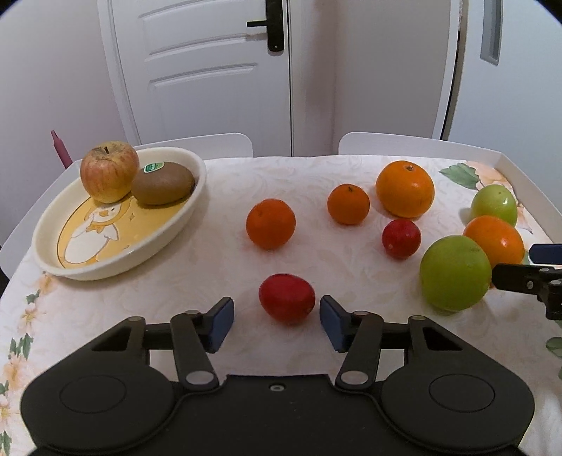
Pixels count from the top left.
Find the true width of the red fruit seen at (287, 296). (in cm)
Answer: about 3.3 cm
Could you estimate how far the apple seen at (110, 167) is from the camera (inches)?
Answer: about 8.5 in
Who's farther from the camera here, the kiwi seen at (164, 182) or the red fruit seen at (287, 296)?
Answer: the kiwi
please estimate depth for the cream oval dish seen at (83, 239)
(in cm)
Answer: about 21.4 cm
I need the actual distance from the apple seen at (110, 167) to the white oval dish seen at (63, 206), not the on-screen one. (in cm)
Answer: about 9.4 cm
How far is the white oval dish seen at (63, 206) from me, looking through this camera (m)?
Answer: about 0.231 m
